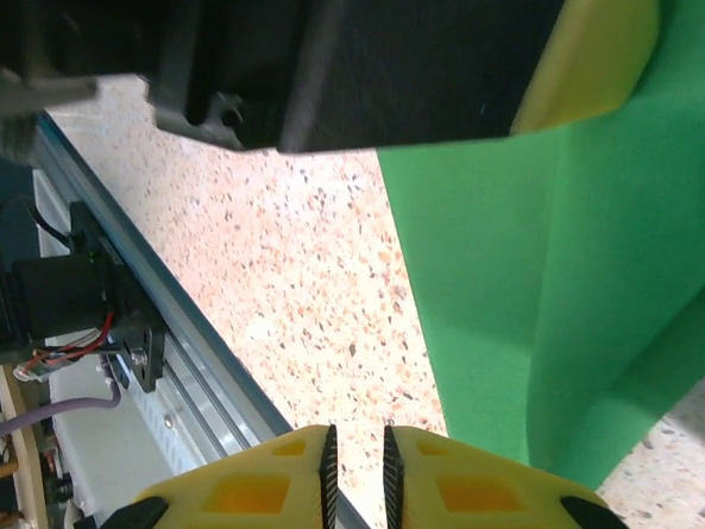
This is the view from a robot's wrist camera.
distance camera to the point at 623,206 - 0.10 meters.
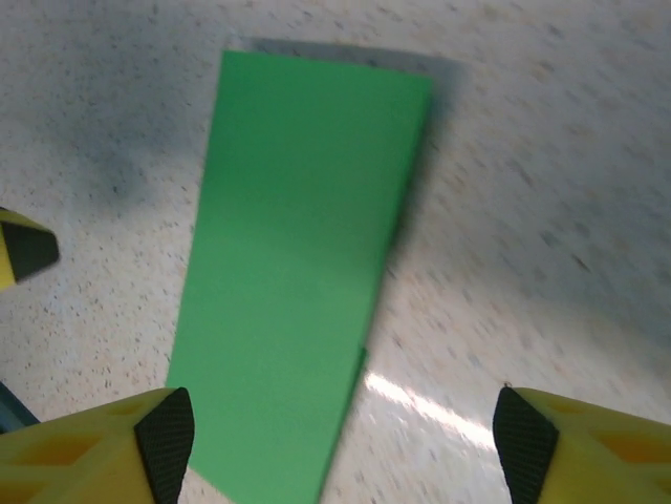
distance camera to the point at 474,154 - 0.14 meters.
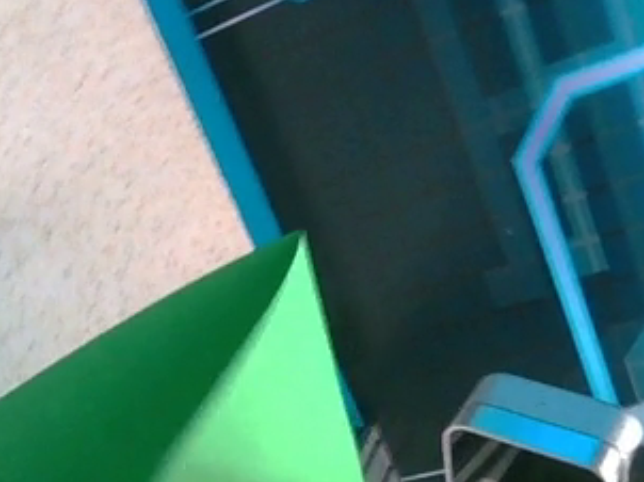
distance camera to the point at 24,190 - 0.45 meters.
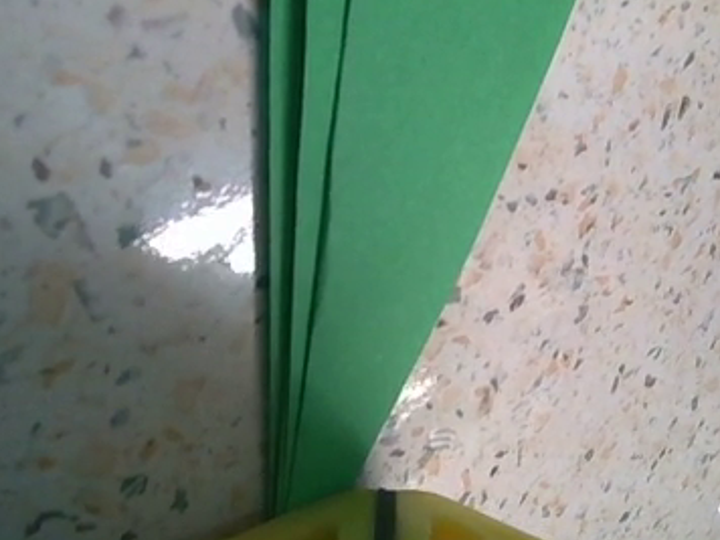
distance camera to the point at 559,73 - 0.09 meters.
